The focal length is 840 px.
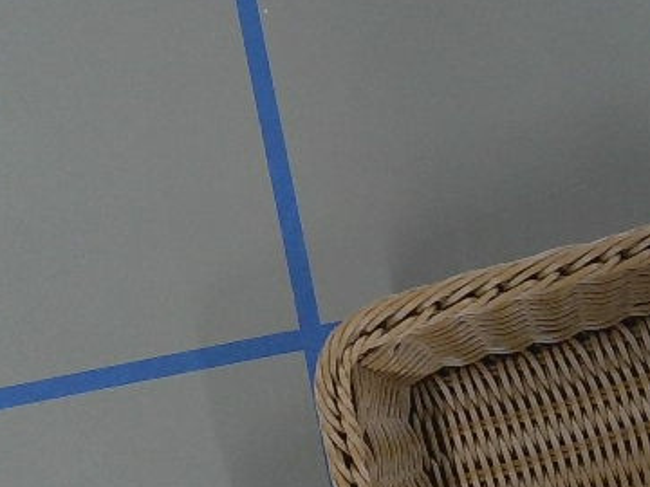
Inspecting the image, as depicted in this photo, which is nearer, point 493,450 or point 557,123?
point 493,450

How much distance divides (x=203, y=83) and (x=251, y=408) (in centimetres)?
15.9

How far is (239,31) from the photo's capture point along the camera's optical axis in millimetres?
414

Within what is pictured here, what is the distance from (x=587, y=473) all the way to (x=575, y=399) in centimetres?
3.2

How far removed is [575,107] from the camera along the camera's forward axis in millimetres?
400

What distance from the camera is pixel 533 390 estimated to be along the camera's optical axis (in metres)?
0.366

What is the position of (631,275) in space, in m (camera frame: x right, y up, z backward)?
(0.121, -0.013, -0.334)

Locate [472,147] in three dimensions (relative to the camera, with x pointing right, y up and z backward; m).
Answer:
(0.069, 0.045, -0.400)

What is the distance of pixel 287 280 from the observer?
39.5cm

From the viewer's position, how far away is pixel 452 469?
1.198 ft

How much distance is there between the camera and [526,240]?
391mm

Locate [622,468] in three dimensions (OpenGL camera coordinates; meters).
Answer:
(0.127, -0.096, -0.357)

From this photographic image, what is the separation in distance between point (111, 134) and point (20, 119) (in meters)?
0.046

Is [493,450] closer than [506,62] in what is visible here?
Yes

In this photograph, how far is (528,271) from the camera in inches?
12.69

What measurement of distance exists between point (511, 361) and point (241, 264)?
132mm

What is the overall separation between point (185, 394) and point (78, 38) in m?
0.183

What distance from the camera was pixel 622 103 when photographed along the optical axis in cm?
39.9

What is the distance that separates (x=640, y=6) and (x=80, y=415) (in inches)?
12.88

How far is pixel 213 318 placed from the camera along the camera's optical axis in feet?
1.292
